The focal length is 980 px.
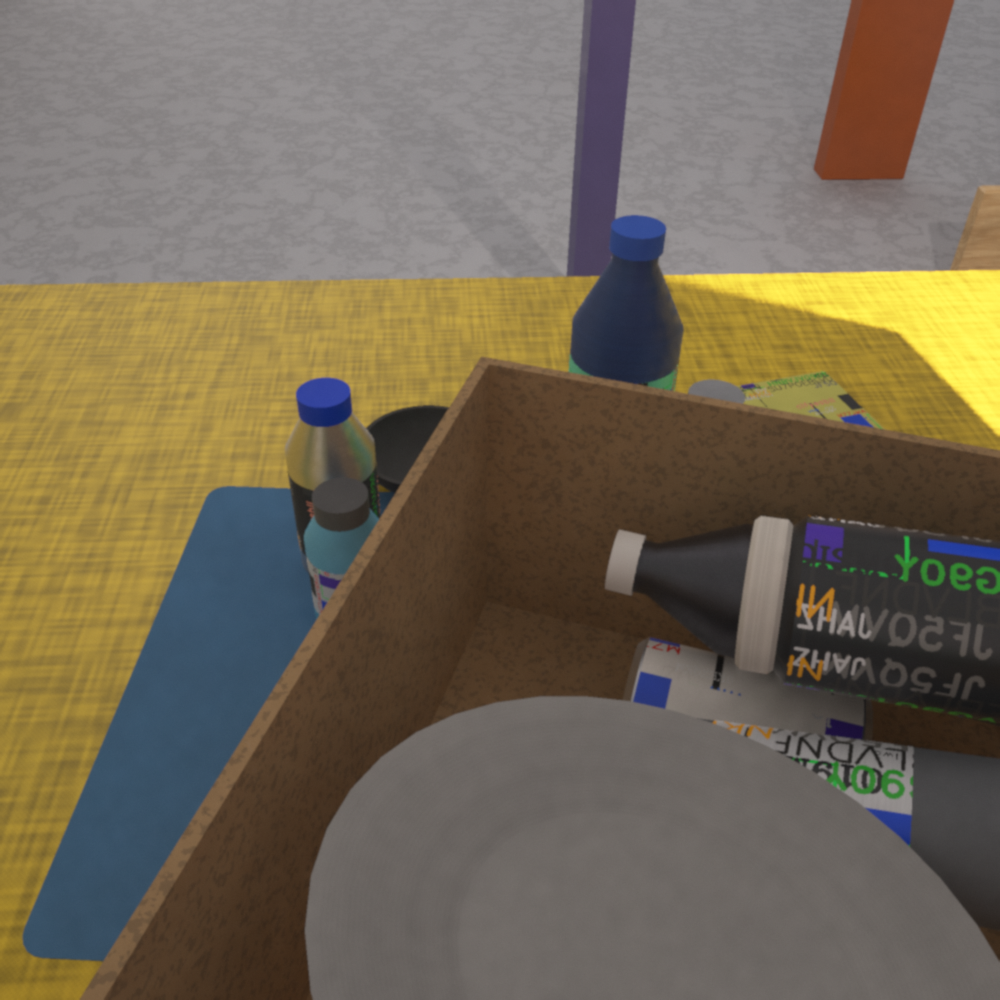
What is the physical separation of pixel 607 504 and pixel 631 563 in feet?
0.19

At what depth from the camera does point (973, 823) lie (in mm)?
339

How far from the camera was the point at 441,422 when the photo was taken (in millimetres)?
446

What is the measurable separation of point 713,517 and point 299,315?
48.6 cm

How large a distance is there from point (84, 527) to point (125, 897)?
10.72 inches

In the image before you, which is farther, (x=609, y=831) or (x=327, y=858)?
(x=609, y=831)

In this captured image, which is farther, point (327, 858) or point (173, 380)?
point (173, 380)

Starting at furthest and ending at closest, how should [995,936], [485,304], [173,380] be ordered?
[485,304] > [173,380] > [995,936]

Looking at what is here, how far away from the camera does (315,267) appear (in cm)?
223.1

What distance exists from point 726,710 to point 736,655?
0.06m

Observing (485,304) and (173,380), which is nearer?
(173,380)

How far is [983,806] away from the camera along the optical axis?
1.119 ft

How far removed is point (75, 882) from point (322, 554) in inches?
7.61

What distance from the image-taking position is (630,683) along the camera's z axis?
456 mm

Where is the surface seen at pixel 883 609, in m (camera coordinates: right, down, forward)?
(0.140, 0.040, 0.359)

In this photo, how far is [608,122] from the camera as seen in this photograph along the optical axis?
5.663 feet

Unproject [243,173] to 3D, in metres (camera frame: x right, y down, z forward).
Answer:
(-0.688, -0.876, 2.639)

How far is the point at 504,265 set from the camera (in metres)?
2.25

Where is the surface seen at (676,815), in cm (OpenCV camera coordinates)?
(6.3, 11.2, 34.9)

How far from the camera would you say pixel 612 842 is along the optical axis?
1.093 ft

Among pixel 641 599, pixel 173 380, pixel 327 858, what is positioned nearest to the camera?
pixel 327 858

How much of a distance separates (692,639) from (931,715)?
13.2 centimetres

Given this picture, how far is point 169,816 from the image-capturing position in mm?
481
